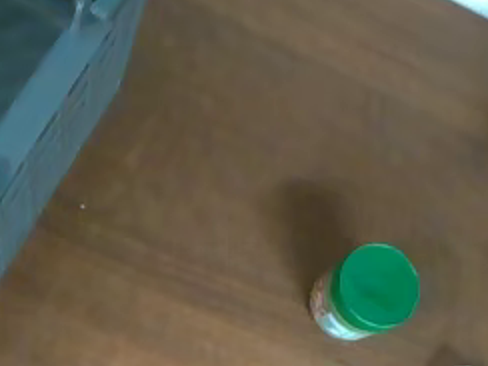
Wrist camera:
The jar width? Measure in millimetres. 63 mm.
